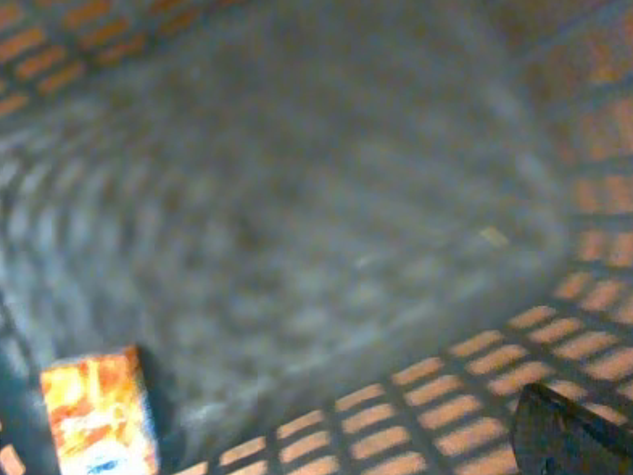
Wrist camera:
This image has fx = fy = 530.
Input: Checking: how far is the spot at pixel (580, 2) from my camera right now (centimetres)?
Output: ~25.2 cm
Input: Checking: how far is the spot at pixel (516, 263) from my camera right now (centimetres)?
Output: ~32.4 cm
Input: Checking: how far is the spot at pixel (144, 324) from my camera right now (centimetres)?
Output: ~30.7 cm
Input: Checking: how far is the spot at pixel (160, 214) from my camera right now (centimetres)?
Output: ~30.4 cm
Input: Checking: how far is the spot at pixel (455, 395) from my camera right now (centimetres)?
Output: ~26.3 cm
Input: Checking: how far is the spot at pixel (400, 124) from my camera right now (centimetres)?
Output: ~31.3 cm
